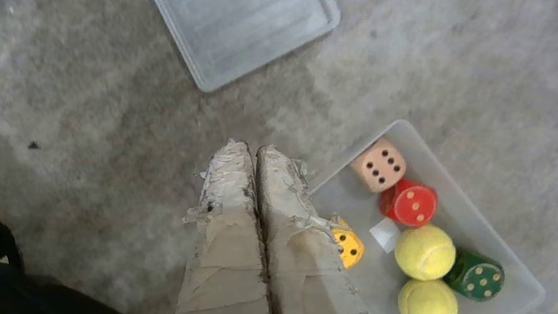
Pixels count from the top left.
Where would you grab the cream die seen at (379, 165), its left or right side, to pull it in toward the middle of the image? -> left
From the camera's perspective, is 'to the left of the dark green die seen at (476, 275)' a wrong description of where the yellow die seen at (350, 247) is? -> no
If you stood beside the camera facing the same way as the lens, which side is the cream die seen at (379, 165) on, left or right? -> right
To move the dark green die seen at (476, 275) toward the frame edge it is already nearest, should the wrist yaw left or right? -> left
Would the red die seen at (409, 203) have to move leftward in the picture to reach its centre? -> yes
